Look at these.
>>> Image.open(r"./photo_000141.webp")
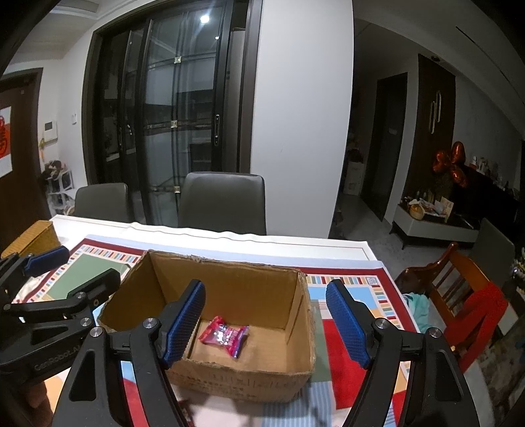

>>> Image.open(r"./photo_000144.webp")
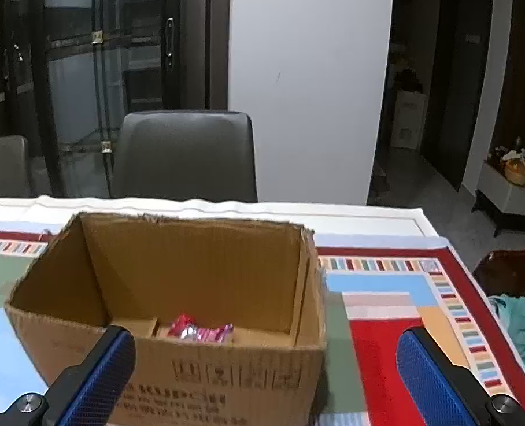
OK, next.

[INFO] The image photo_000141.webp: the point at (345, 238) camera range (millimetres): 2003
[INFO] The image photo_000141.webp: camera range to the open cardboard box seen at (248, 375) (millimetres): 131
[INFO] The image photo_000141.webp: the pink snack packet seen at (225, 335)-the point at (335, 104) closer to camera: pink snack packet seen at (225, 335)
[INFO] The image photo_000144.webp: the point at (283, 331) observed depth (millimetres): 383
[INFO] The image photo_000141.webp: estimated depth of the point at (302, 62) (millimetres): 959
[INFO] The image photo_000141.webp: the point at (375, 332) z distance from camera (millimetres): 70
